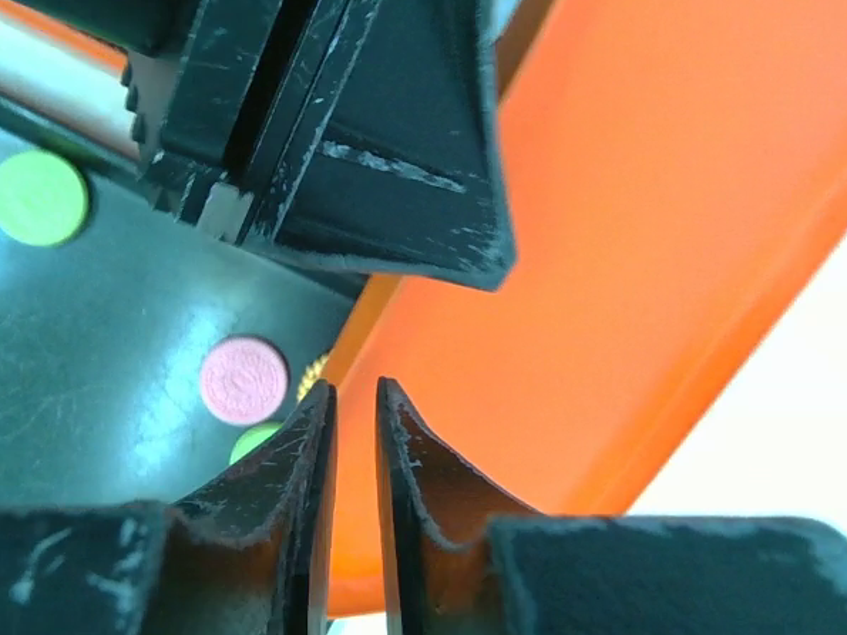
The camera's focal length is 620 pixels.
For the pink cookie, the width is 4.4 cm.
